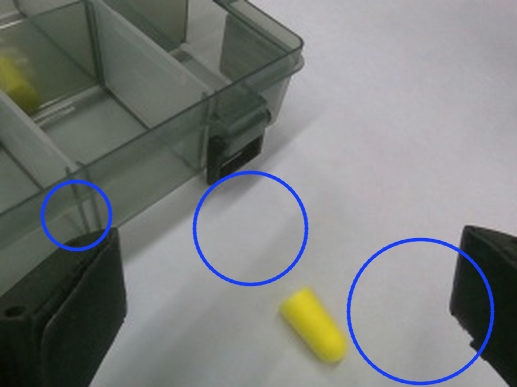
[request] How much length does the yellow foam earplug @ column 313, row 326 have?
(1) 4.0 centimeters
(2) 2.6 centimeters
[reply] 2
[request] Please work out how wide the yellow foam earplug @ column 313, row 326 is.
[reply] 1.2 centimeters.
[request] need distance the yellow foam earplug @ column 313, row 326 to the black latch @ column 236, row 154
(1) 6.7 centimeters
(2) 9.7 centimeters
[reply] 1
